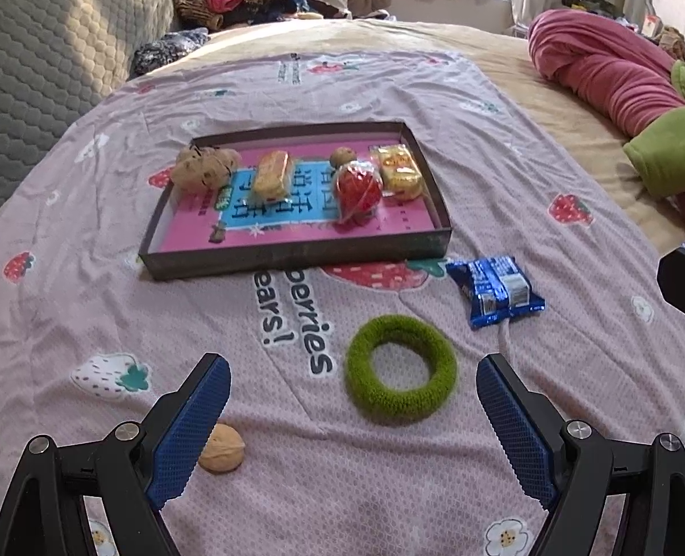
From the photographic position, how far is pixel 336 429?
0.704 ft

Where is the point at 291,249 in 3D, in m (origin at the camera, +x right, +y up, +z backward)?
(-0.045, 0.025, -0.310)

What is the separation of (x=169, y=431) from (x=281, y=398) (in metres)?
0.166

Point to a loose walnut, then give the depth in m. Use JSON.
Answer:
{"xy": [223, 450], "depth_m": 0.196}

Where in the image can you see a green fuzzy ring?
[401, 368]

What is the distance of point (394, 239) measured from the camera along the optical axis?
31.1cm

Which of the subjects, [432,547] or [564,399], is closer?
[432,547]

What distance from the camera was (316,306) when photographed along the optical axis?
29.5 cm

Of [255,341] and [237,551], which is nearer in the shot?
[237,551]

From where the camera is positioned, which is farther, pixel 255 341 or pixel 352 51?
pixel 352 51

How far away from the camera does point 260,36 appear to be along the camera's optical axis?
1.097 m

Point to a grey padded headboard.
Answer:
(10, 55)

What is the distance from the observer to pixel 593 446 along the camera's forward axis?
0.061 metres

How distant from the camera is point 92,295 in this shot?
11.63 inches

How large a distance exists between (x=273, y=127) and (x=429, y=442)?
1.515ft

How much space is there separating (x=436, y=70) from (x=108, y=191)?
69.5cm

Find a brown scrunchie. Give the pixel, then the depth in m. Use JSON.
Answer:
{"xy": [203, 166], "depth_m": 0.358}

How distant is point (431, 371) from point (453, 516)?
105 mm

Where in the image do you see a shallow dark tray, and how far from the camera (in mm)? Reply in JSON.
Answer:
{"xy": [300, 252], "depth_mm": 314}

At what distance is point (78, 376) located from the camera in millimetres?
221

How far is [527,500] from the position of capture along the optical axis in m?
0.172

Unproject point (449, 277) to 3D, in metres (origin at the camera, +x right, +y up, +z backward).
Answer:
(0.098, 0.000, -0.312)

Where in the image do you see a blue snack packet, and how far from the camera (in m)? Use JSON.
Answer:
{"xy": [496, 291], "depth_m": 0.268}
